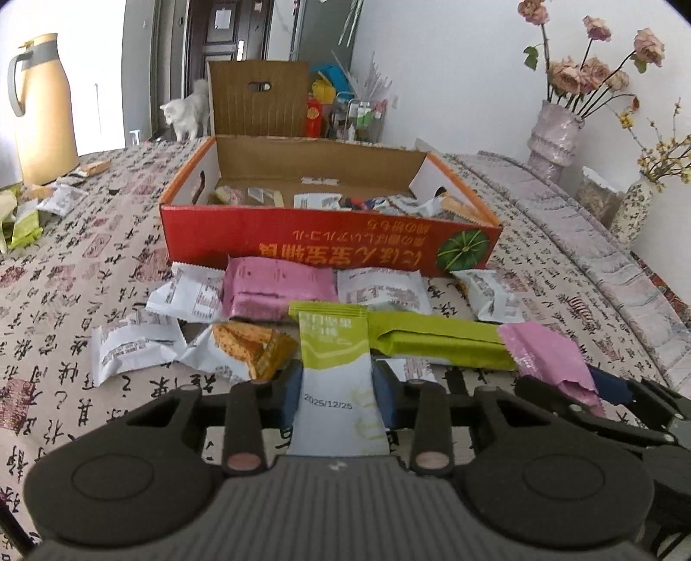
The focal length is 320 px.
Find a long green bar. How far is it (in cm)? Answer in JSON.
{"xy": [436, 340], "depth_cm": 22.2}
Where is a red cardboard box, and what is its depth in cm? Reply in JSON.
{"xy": [328, 241], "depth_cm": 28.2}
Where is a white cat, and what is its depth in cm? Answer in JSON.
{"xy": [187, 112], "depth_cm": 235.3}
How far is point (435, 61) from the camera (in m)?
1.277
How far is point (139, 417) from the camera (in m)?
0.070
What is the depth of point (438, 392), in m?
0.091
